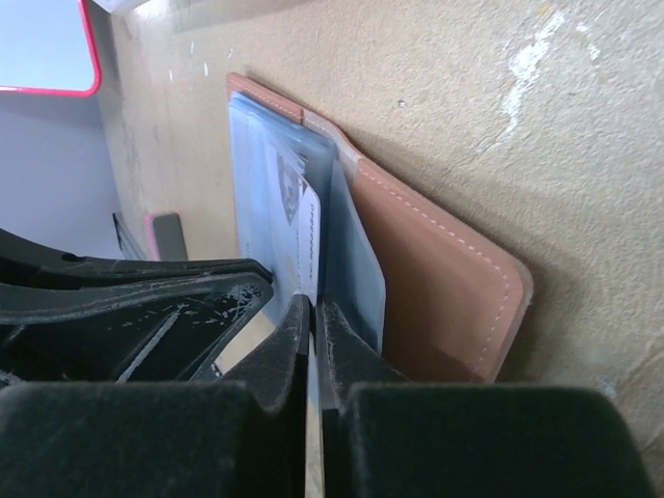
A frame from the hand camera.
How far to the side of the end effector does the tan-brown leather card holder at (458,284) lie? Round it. Right 3 centimeters
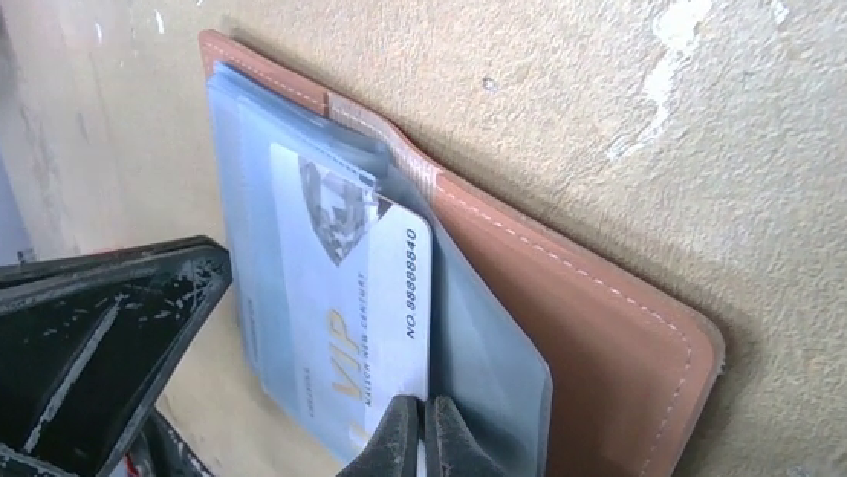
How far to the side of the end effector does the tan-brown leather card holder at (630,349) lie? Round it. Right 3 centimeters
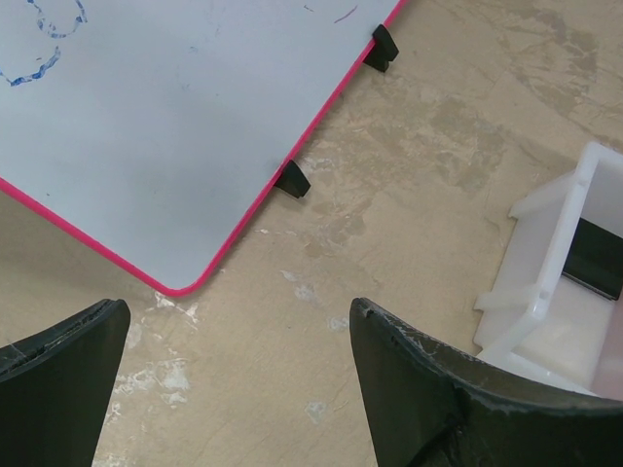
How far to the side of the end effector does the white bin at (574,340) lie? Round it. Right 27 centimeters
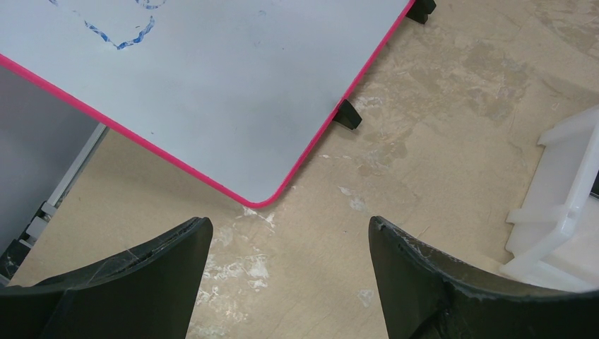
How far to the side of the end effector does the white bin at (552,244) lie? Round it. Right 20 centimeters
